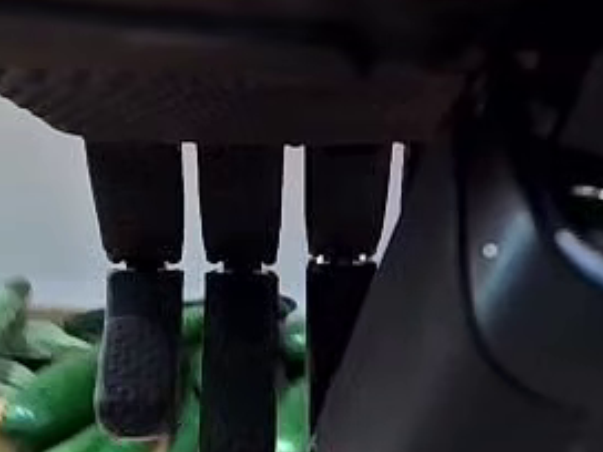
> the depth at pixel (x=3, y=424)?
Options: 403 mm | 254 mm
403 mm
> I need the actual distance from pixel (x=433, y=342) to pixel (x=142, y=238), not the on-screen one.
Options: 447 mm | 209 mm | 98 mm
98 mm
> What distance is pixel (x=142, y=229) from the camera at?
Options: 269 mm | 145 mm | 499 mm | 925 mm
145 mm
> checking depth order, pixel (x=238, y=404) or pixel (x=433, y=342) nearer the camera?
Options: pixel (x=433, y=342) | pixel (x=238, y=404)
pixel (x=433, y=342)
